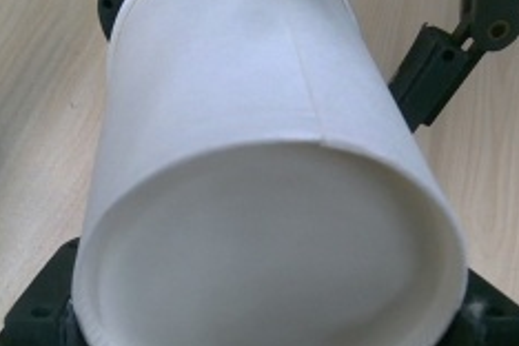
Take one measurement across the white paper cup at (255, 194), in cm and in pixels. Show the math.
Physical size ≈ 4.8 cm
Edges: (92, 194), (440, 194)
Size in the image = 440 - 92 = 348 px
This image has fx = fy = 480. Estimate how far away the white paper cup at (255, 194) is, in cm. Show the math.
Depth = focal length × physical size / size in the image = 480 × 4.8 / 348 = 6.6 cm
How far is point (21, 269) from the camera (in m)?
0.187
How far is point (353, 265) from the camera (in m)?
0.072
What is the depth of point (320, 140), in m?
0.059
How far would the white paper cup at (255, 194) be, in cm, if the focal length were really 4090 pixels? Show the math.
Depth = focal length × physical size / size in the image = 4090 × 4.8 / 348 = 56.4 cm
